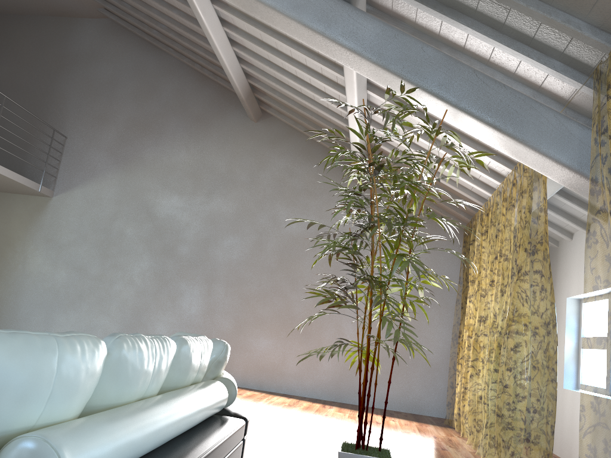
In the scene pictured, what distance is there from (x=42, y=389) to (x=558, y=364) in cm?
582

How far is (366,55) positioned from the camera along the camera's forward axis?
11.9ft

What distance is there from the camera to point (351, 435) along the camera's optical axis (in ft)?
16.3

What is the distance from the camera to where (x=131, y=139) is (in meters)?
8.72

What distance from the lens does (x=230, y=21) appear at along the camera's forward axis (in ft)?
20.1

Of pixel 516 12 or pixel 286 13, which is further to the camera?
pixel 286 13

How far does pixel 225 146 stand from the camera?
8504 millimetres

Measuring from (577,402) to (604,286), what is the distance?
4.82m

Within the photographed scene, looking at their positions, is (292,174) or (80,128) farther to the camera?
(80,128)

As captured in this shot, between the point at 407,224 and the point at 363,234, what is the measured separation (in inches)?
11.5

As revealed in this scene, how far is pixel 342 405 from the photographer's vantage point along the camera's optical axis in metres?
7.20

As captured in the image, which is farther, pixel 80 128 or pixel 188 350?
pixel 80 128

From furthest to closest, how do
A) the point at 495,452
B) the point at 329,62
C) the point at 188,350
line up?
the point at 495,452 > the point at 329,62 > the point at 188,350

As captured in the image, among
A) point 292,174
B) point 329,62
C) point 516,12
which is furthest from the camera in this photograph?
point 292,174

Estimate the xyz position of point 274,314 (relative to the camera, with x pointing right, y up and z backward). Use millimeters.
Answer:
(-464, -1268, -7838)

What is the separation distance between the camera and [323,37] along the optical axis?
3745 millimetres

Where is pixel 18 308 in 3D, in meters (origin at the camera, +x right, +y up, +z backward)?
(-4.51, -1.25, -8.33)

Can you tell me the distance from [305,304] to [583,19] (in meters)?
5.57

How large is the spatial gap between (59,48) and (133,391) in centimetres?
953

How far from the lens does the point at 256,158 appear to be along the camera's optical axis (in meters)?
8.39

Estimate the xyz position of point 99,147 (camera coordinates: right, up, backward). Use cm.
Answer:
(-341, 135, -876)

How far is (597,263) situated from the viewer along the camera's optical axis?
9.29 metres

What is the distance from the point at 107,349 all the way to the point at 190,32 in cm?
680
